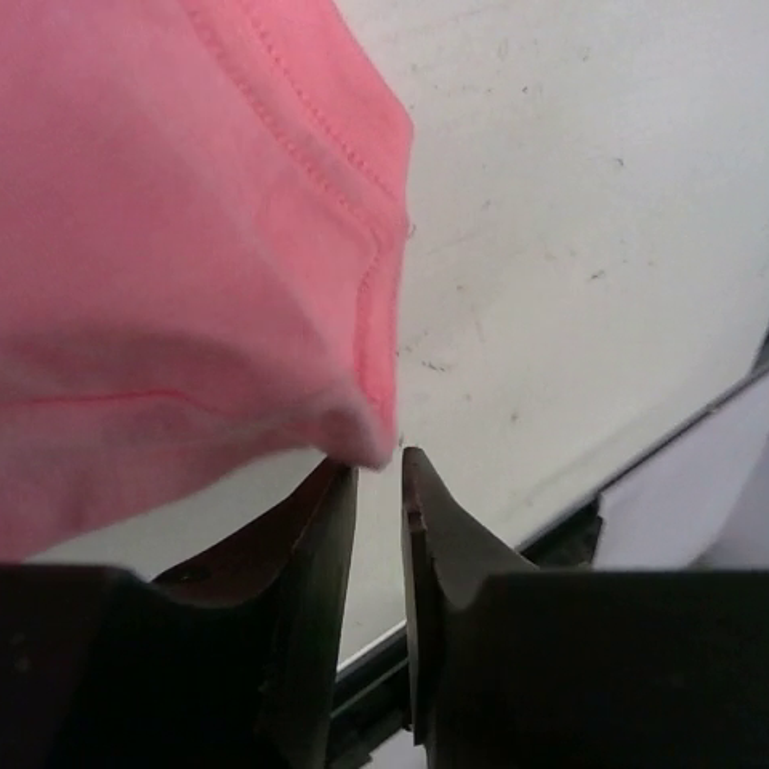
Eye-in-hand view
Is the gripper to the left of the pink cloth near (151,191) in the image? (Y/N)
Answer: N.
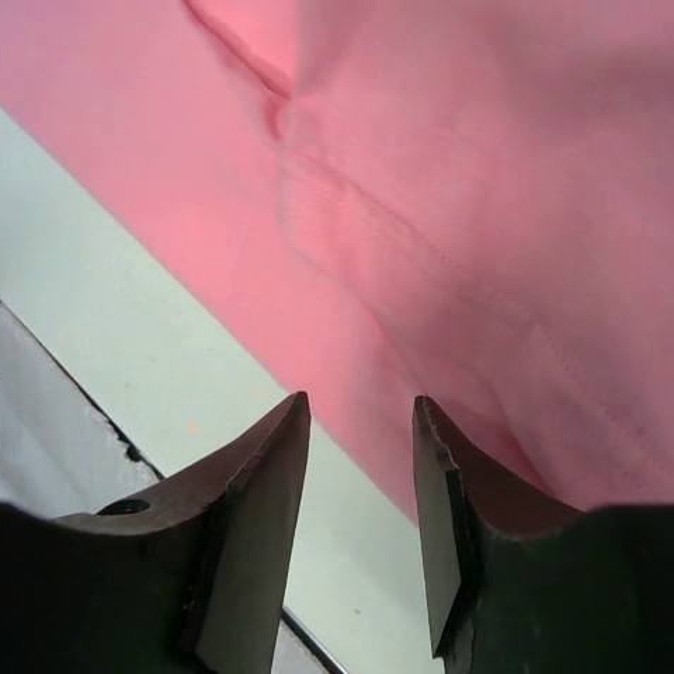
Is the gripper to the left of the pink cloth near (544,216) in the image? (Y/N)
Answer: Y.
